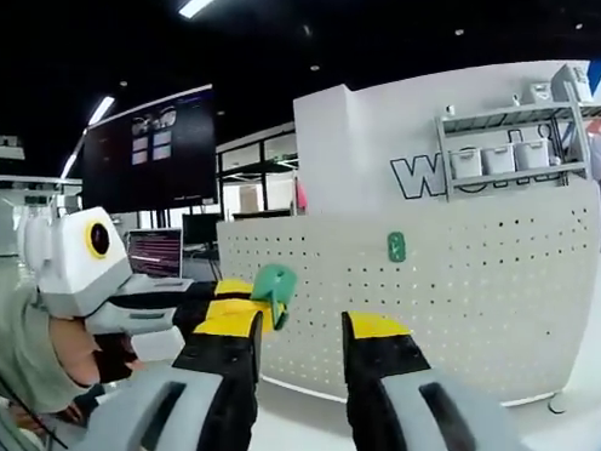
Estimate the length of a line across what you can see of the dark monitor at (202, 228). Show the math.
Physical size ≈ 35.1 cm
Edge pixels: (202, 213), (202, 244)
Apparent size = 244 - 213 = 31 px
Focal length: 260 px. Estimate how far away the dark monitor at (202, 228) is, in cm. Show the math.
Distance = focal length · physical size / apparent size = 260 · 35.1 / 31 = 294.4 cm
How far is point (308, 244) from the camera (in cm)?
41.4
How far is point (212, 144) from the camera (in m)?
0.664
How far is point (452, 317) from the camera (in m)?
0.286
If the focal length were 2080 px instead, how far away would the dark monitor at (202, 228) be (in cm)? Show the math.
Distance = focal length · physical size / apparent size = 2080 · 35.1 / 31 = 2355.1 cm
